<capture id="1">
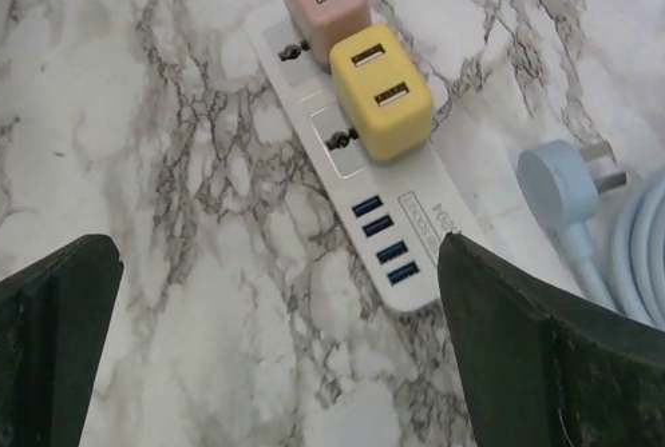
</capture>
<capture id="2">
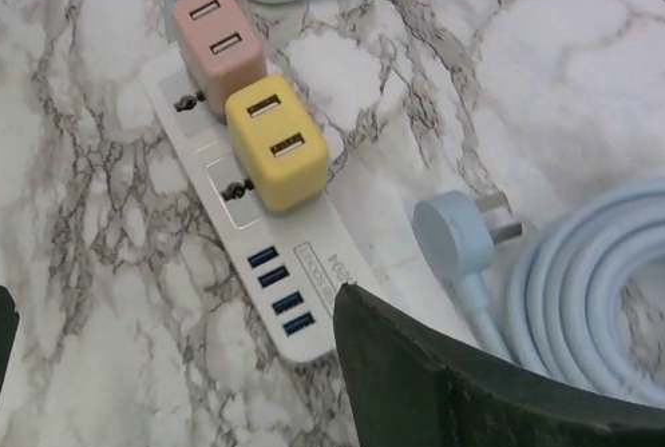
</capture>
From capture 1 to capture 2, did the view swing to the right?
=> Yes
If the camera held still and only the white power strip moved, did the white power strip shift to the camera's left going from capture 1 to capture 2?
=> Yes
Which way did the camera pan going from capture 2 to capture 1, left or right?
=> Left
